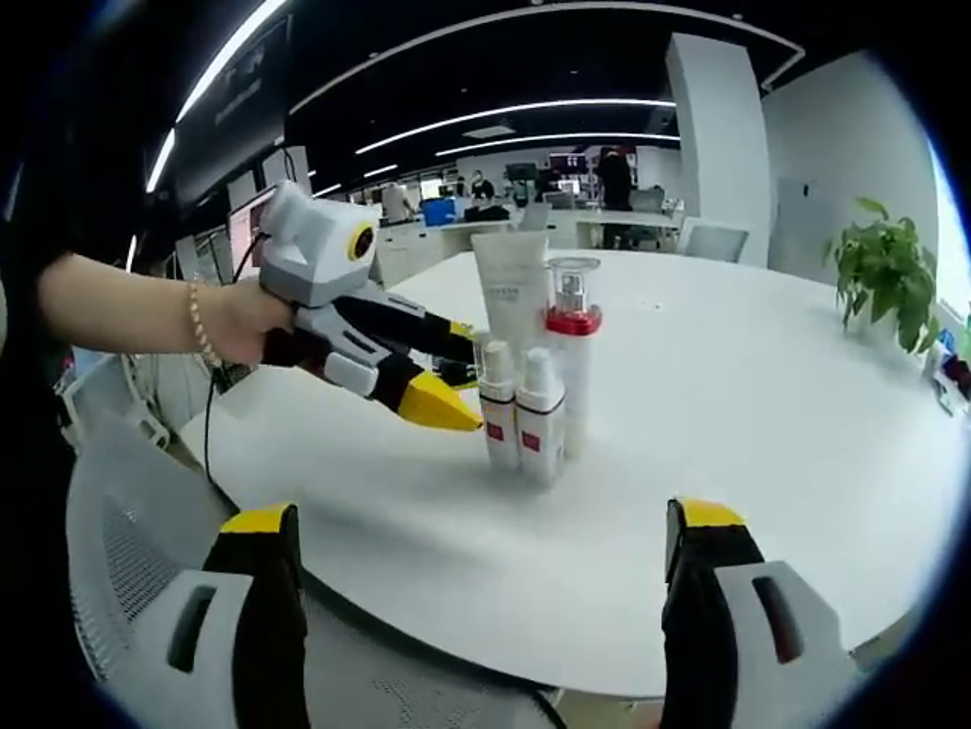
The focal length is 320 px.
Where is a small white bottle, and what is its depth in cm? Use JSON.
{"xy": [540, 395], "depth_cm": 20.5}
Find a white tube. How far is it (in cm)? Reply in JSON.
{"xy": [510, 258], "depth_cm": 23.1}
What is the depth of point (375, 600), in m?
0.173
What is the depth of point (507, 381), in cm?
21.8
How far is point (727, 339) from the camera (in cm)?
40.9
